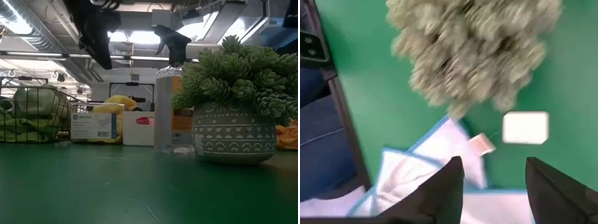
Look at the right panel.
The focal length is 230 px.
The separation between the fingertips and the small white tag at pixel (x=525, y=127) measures 19.1 centimetres.
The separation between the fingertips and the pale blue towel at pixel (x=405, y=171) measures 26.2 centimetres.
